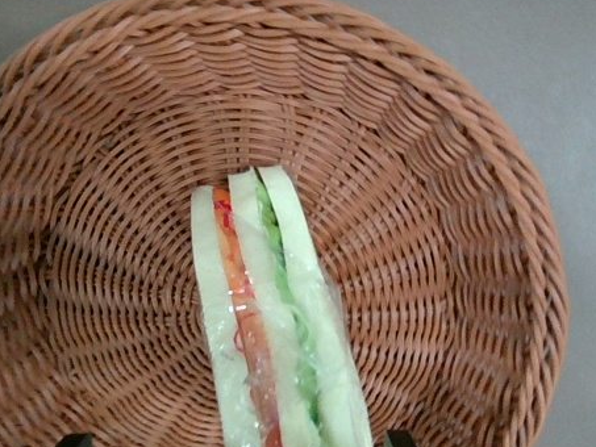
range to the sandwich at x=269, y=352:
19cm.
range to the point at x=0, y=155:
23cm.
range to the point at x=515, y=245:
22cm.
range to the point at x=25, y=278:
26cm.
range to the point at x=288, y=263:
21cm.
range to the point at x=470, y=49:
25cm.
